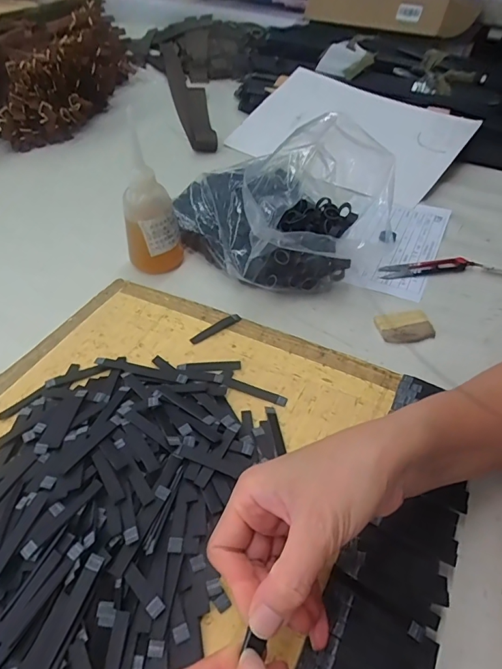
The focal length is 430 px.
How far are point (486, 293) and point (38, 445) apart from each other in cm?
49.4

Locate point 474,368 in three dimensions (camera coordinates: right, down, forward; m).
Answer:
(0.222, 0.033, 0.428)

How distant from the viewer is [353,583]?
0.276 m

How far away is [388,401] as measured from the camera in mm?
380

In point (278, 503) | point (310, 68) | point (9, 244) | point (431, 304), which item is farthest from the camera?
point (310, 68)

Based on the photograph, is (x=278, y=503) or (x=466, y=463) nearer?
(x=278, y=503)

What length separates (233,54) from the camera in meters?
1.020

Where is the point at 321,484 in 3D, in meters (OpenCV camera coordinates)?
(0.038, 0.080, 0.230)

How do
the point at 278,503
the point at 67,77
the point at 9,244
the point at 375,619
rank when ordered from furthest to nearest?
the point at 67,77 > the point at 9,244 > the point at 375,619 > the point at 278,503

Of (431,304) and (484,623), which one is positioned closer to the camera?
(484,623)

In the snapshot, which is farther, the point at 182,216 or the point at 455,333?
the point at 182,216

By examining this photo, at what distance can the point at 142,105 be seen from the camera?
3.066 ft

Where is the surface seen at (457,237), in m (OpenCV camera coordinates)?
(0.280, -0.132, 0.584)

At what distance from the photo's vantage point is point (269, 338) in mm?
433

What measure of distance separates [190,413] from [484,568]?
24.1 cm

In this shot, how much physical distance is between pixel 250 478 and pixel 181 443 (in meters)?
0.096

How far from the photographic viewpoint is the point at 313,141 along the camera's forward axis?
476 millimetres

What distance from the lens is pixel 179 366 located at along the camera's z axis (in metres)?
0.407

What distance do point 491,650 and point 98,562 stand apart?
24.8 centimetres

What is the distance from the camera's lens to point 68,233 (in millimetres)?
564

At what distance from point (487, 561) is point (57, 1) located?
1698 mm

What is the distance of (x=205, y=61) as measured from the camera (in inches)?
41.51

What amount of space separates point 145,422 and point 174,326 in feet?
0.431
